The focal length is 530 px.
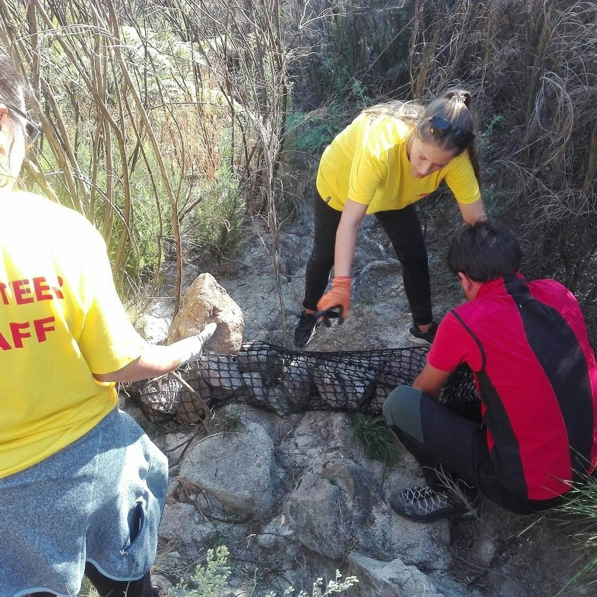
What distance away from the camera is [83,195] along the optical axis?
2359mm

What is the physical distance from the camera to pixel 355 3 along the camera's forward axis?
4.35 meters

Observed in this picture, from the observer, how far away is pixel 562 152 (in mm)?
2625

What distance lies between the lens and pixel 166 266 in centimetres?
332

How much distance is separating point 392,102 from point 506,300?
3.66ft

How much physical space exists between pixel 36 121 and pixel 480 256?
1.59m

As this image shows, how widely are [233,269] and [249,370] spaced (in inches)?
45.3

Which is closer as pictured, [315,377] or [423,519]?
[423,519]

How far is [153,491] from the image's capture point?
4.50 feet

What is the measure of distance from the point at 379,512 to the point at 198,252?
2.03 metres

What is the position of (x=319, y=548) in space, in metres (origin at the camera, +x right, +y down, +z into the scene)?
(0.08, 0.92, 1.95)

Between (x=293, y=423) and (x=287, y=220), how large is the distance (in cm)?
172

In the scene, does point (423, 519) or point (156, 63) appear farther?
point (156, 63)

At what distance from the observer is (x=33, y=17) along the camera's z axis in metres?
1.73

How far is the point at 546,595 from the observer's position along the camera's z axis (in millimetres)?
1764

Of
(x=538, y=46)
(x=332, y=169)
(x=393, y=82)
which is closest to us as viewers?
(x=332, y=169)

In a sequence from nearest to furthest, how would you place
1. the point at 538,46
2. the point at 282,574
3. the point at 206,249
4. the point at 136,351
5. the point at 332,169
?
the point at 136,351, the point at 282,574, the point at 332,169, the point at 538,46, the point at 206,249

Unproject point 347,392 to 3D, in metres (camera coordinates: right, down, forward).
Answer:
(0.22, 0.43, 2.41)

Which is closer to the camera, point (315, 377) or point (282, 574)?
point (282, 574)

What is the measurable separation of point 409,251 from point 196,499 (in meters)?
1.44

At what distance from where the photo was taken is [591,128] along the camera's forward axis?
2684 mm

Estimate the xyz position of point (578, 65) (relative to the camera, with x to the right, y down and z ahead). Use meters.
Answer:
(1.44, -1.20, 2.72)

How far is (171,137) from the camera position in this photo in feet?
11.6
